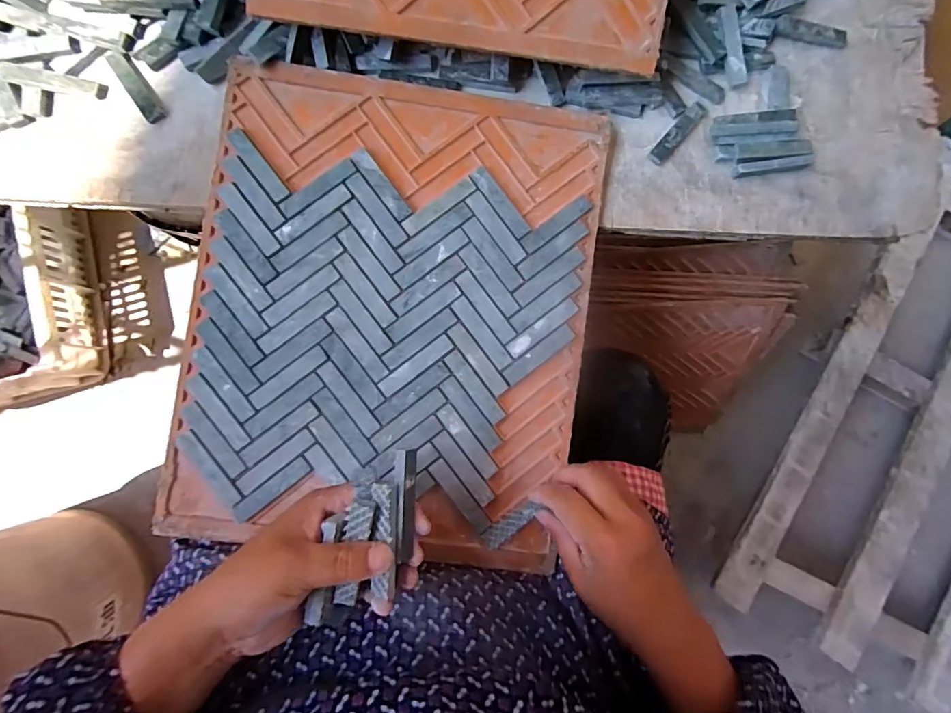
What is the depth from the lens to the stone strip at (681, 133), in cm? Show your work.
Opposite edges: (701, 104), (652, 161)
Actual size parallel to the image plane ≈ 6.2 cm
Size in pixels = √((701 - 652)² + (161 - 104)²) = 75 px
Focal length ≈ 470 px
Depth = focal length × actual size / size in pixels = 470 × 6.2 / 75 = 38.9 cm
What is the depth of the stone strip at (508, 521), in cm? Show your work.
Opposite edges: (482, 545), (538, 503)
Actual size parallel to the image plane ≈ 5.4 cm
Size in pixels = √((538 - 482)² + (545 - 503)²) = 70 px
Depth = focal length × actual size / size in pixels = 470 × 5.4 / 70 = 36.3 cm
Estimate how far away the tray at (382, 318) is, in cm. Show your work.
Opposite edges: (315, 67), (237, 542)
Actual size parallel to the image plane ≈ 37.6 cm
Size in pixels = √((315 - 237)² + (542 - 67)²) = 481 px
Depth = focal length × actual size / size in pixels = 470 × 37.6 / 481 = 36.7 cm
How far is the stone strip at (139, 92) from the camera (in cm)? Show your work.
Opposite edges: (112, 50), (160, 121)
Actual size parallel to the image plane ≈ 6.5 cm
Size in pixels = √((160 - 112)² + (121 - 50)²) = 86 px
Depth = focal length × actual size / size in pixels = 470 × 6.5 / 86 = 35.5 cm
